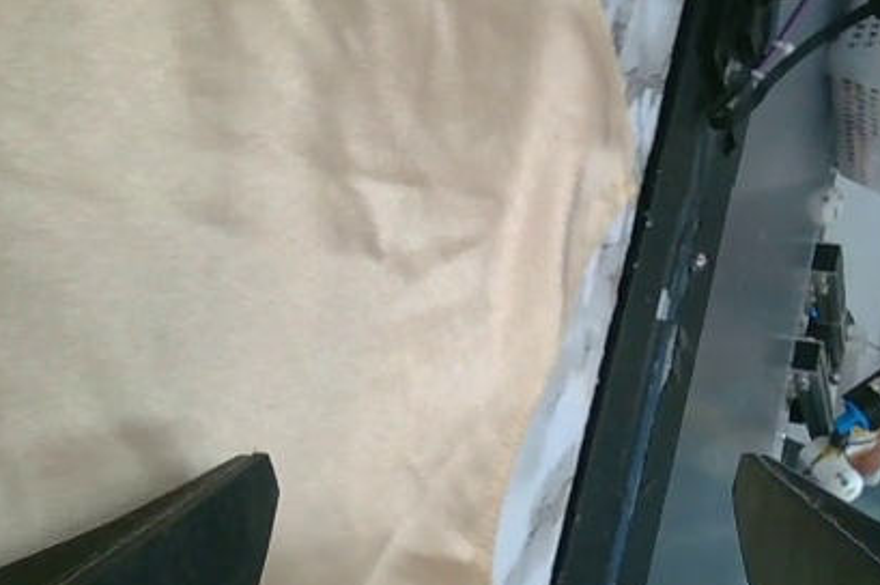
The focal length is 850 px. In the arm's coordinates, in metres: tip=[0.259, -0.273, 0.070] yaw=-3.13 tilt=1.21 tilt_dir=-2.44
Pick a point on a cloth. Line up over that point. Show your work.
Cloth: at (237, 149)
Spot straight below the gripper: (269, 434)
Offset right in the picture ≈ -0.005 m
Offset up in the picture ≈ 0.056 m
Picture right, in the arm's axes = (cos(yaw), sin(yaw)) = (cos(-3.13), sin(-3.13)) = (-1.000, -0.012)
Picture up, in the arm's axes = (-sin(yaw), cos(yaw)) = (0.012, -1.000)
Move = offset right · picture right + offset up · picture up = -0.005 · (-1.000, -0.012) + 0.056 · (0.012, -1.000) = (0.006, -0.056) m
Goal = tip + move = (0.259, -0.273) + (0.006, -0.056) = (0.265, -0.329) m
Length of the move = √(0.006² + (-0.056)²) = 0.056 m
Already lined up (within 0.02 m)? 0.056 ≥ 0.02, so no
